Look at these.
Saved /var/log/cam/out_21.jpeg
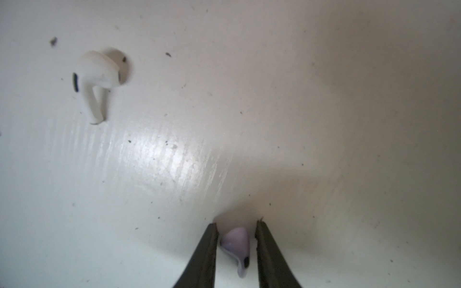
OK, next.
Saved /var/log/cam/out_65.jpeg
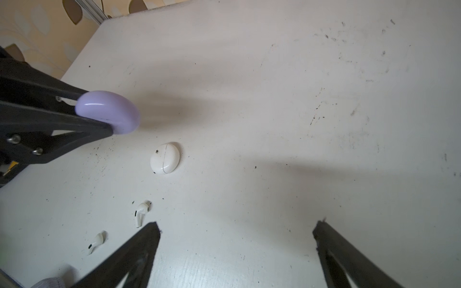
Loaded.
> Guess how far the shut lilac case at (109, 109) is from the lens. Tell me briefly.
About 0.140 meters from the camera.
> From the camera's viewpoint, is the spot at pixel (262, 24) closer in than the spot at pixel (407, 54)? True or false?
false
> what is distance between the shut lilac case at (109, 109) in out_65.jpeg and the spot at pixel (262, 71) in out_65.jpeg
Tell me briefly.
It's about 0.248 meters.
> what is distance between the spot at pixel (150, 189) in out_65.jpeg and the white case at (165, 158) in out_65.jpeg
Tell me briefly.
About 0.058 meters, straight-line.
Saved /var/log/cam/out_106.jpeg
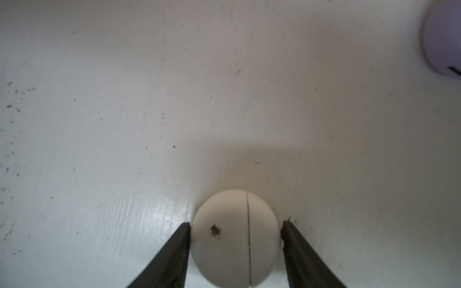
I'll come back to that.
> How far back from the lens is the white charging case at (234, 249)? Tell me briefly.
0.080 meters from the camera.
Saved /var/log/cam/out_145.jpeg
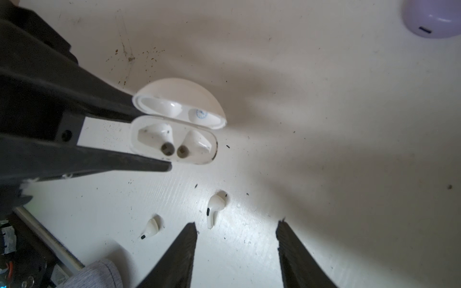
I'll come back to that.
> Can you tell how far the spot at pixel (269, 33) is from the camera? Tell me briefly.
About 0.170 meters from the camera.
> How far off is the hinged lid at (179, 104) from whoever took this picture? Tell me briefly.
Around 0.080 meters.
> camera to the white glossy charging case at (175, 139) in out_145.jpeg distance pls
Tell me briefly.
It's about 0.089 meters away.
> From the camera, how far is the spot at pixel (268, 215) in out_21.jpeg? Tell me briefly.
Approximately 0.096 meters.
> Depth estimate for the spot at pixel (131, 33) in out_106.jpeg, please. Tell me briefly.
That's 0.100 meters.
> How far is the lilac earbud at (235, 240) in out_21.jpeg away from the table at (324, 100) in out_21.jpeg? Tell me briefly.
Estimated: 0.084 meters.
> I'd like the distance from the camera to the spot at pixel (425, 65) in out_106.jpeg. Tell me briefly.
Somewhere near 0.098 meters.
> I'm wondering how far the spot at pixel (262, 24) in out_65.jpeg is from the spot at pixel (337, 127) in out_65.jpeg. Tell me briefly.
roughly 0.274 meters
